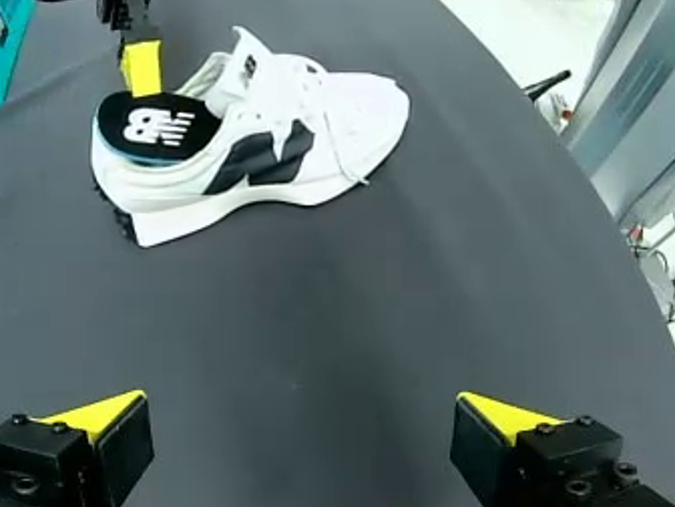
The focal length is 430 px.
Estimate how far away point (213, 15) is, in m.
0.525
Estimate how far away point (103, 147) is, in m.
0.288
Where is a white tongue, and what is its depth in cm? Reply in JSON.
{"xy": [252, 57], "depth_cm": 28.9}
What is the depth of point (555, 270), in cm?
35.4
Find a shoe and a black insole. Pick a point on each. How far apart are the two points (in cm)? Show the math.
Shoe: at (264, 127), depth ≈ 31.8 cm
Black insole: at (167, 127), depth ≈ 29.4 cm
Offset across the image ≈ 7.0 cm
Depth offset = 31.8 - 29.4 = 2.4 cm
Distance = √(offset across the image² + depth offset²) = √(7.0² + 2.4²) = 7.4 cm
